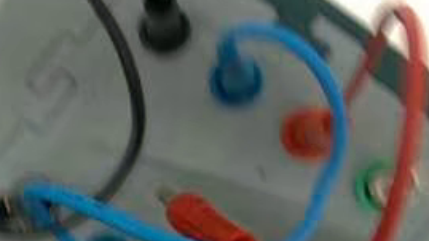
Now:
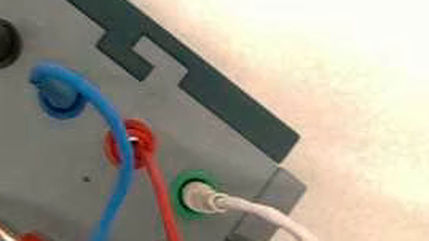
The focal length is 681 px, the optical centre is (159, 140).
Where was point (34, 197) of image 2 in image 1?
[205, 191]
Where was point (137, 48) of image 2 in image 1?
[313, 30]
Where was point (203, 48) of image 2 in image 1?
hidden
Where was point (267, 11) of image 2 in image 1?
[426, 2]
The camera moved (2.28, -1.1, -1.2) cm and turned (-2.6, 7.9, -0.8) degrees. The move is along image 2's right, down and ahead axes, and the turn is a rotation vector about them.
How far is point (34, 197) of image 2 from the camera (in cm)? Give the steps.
Match in image 1: (205, 191)
Lens distortion: small
With the camera's turn undone = (205, 191) rotated by (2.6, -7.9, 0.8) degrees = (110, 160)
Shift in x = 110 - 34 = 76 px
Pixels from centre = 110 - 159 = -49 px
Depth = (focal length * move right - pixels from centre * move ahead) / shift = (681 * 2.28 - (-49) * (-1.2)) / 76 = (1552.68 - 58.8) / 76 = 1493.88 / 76 = 19.7 cm
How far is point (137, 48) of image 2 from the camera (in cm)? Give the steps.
Match in image 1: (313, 30)
Lens distortion: small
With the camera's turn undone = (313, 30) rotated by (2.6, -7.9, 0.8) degrees = (219, 2)
Shift in x = 219 - 137 = 82 px
Pixels from centre = 219 - 159 = 60 px
Depth = (focal length * move right - pixels from centre * move ahead) / shift = (681 * 2.28 - 60 * (-1.2)) / 82 = (1552.68 - (-72)) / 82 = 1624.68 / 82 = 19.8 cm
